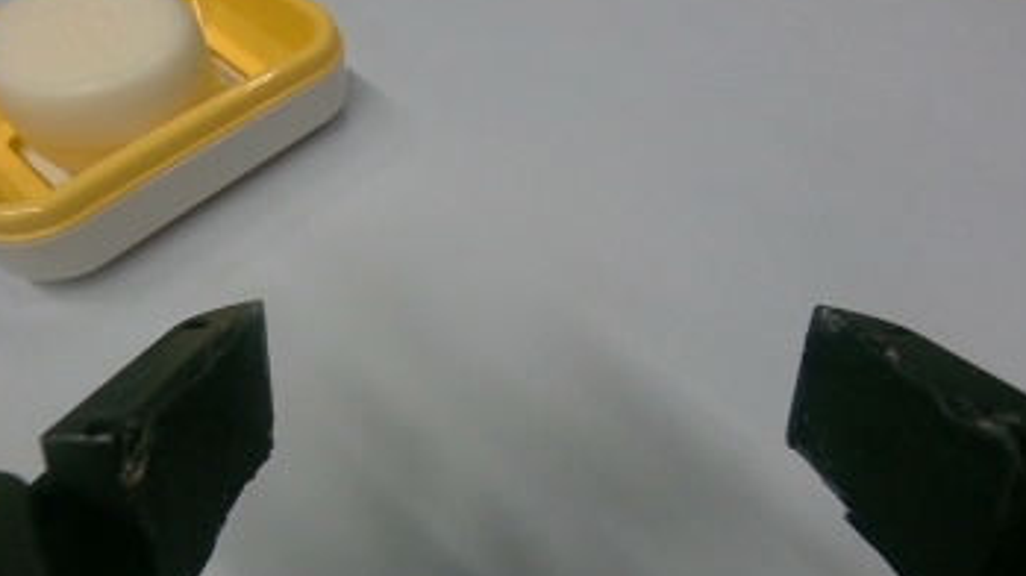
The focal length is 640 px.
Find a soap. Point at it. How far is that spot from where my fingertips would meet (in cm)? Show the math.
Where the fingertips would meet: at (516, 345), depth ~ 11.2 cm
Soap: at (98, 66), depth ~ 18.3 cm
Ahead = object depth - fingertip depth = 18.3 - 11.2 = 7.1 cm
Right of the fingertips ~ -11.5 cm
Down from the fingertips ~ -7.6 cm
Distance = sqrt(ahead**2 + right**2 + down**2) = sqrt(7.1**2 + (-11.5)**2 + (-7.6)**2) = 15.5 cm
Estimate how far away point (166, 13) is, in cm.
19.7
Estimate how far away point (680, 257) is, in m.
0.220
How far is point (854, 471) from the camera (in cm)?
8.0
